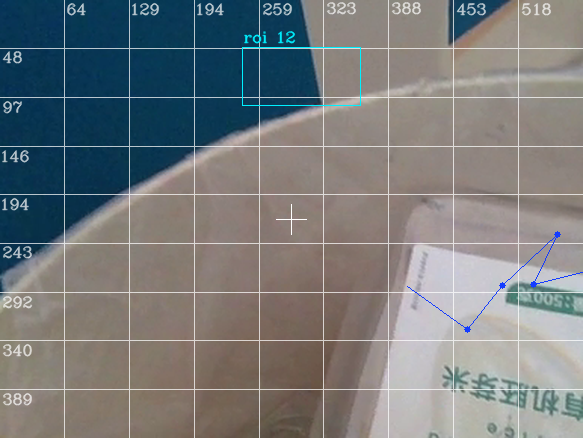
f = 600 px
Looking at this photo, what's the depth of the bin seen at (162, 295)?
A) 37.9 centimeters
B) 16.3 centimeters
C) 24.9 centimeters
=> B
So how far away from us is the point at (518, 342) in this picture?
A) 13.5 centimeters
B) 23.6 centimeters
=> A
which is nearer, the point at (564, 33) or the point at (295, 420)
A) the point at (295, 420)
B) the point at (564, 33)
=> A
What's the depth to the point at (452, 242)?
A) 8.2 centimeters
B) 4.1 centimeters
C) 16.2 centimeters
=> C
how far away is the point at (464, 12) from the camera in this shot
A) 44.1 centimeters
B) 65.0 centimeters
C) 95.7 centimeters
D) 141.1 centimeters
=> A
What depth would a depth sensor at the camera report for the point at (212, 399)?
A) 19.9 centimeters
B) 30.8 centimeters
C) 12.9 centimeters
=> A
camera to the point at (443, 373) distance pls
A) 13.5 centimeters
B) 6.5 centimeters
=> A
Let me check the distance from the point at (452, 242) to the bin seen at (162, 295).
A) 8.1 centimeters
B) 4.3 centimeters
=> A
